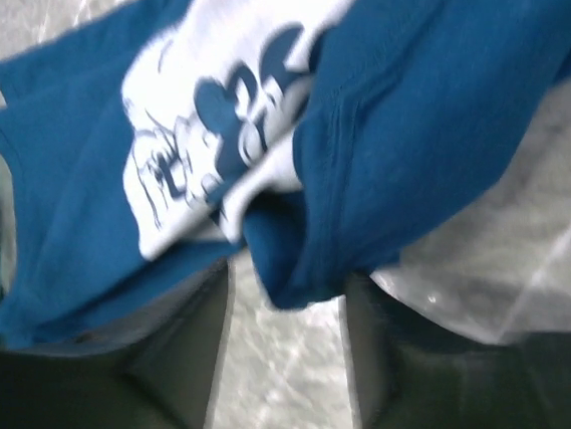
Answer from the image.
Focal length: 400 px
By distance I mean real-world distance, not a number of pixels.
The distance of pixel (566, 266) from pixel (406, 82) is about 90 mm.
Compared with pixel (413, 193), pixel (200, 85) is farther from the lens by 51 mm.
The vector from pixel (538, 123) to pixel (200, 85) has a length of 134 mm.
